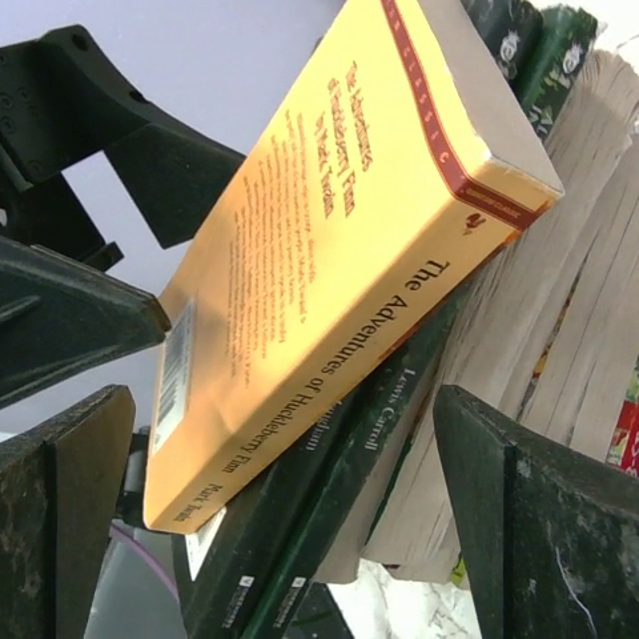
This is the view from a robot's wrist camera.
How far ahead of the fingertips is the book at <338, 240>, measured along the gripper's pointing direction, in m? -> 0.018 metres.
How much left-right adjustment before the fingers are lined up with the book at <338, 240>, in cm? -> Right by 1.4 centimetres.
